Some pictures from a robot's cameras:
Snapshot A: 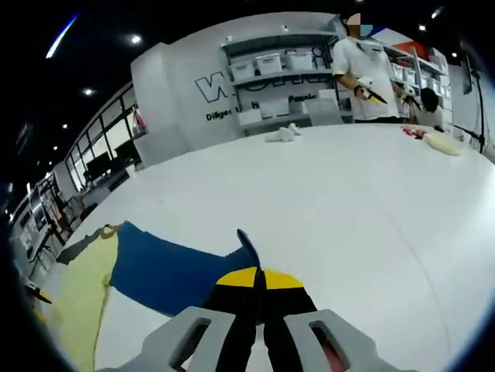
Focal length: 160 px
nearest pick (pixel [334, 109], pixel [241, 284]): pixel [241, 284]
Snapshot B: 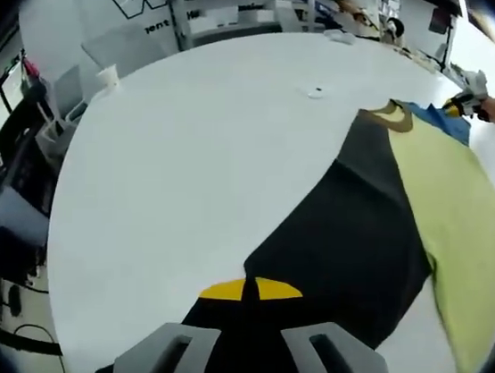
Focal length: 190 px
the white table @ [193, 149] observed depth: 205 mm
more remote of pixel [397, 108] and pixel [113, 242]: pixel [397, 108]
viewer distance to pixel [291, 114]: 231 mm
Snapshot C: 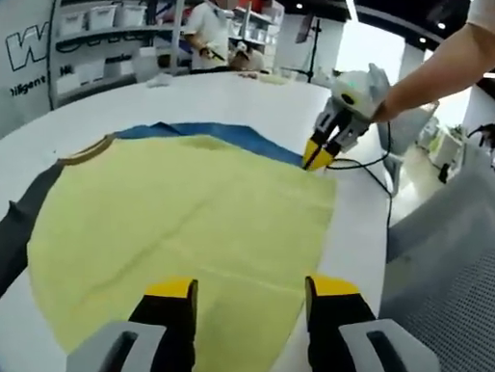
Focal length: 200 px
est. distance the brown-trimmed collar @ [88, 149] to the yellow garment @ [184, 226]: 280 mm
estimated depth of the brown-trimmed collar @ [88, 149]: 298 mm
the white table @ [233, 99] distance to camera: 677 mm
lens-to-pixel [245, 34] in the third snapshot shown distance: 2899 mm
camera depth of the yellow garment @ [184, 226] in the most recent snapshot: 203 mm
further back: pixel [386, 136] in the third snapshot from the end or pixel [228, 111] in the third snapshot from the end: pixel [228, 111] in the third snapshot from the end
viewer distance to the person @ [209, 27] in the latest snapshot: 1197 mm
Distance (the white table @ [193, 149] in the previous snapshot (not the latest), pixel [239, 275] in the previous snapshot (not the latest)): 143 mm
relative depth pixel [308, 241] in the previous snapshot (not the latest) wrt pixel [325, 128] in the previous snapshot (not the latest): -79 mm
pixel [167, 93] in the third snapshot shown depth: 693 mm
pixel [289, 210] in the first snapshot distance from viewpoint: 269 mm
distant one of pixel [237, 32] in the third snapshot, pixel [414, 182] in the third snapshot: pixel [237, 32] in the third snapshot
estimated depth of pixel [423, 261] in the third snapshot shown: 153 mm
